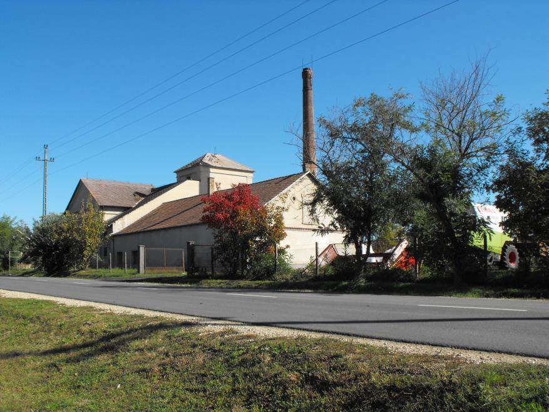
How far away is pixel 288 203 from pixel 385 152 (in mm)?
16029

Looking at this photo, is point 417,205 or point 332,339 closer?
point 332,339

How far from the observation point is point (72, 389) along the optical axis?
7.62 metres

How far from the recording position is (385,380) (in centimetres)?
536

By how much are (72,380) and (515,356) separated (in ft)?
21.2

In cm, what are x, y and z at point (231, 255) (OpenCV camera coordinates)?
(-228, 263, 2681)

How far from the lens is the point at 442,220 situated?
17.7 metres

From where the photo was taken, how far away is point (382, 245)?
2362 centimetres

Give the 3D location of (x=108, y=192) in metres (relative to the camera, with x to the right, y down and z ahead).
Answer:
(-19.39, -1.57, 58.53)

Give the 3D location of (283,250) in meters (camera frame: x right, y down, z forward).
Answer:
(0.44, 2.26, 25.27)

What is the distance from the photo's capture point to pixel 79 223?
4456 centimetres

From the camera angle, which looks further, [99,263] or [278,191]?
[99,263]

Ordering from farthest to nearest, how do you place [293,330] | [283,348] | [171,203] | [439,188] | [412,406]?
1. [171,203]
2. [439,188]
3. [293,330]
4. [283,348]
5. [412,406]

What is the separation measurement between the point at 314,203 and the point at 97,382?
13785 millimetres

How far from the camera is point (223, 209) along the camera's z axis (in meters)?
25.9

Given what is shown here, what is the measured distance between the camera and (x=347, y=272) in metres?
21.1

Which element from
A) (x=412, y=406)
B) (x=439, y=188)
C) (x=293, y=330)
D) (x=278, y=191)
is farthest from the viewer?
(x=278, y=191)

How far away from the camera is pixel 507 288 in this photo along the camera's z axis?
15.5 meters

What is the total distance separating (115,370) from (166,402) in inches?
65.9

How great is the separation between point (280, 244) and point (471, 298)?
61.9 feet

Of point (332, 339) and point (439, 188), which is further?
point (439, 188)

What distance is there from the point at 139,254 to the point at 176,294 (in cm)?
1895

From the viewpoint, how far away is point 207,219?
2633 centimetres
